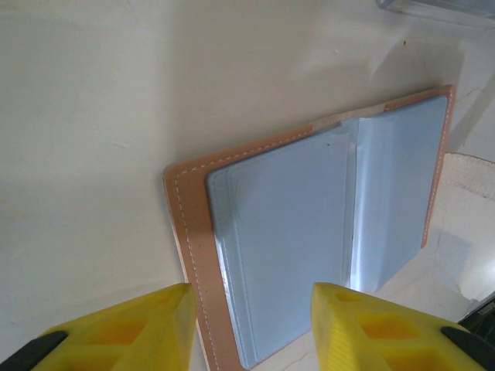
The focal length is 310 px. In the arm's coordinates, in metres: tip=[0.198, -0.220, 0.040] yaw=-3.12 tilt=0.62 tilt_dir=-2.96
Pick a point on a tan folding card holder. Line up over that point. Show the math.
Tan folding card holder: pixel (323, 200)
Going straight down, the gripper lands at: (221, 267)
Offset right in the image ≈ 0.046 m
Offset up in the image ≈ 0.015 m
Image right, in the arm's axes = (cos(yaw), sin(yaw)) = (cos(-3.12), sin(-3.12)) = (-1.000, -0.022)
Image up, in the arm's axes = (-sin(yaw), cos(yaw)) = (0.022, -1.000)
Move = offset right × image right + offset up × image up = 0.046 × (-1.000, -0.022) + 0.015 × (0.022, -1.000) = (-0.046, -0.016) m
Goal = tip + move = (0.198, -0.220) + (-0.046, -0.016) = (0.152, -0.236) m
Length of the move = √((-0.046)² + (-0.016)²) = 0.049 m
Lined up before the move (within 0.02 m)? 0.049 ≥ 0.02, so no
